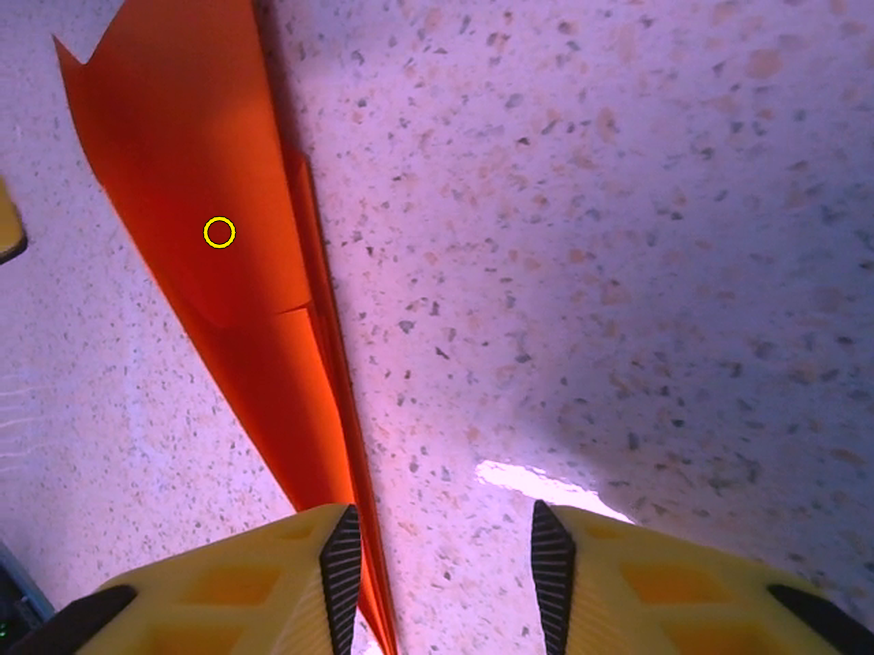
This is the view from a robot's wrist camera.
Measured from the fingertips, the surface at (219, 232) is 4.7 inches away.
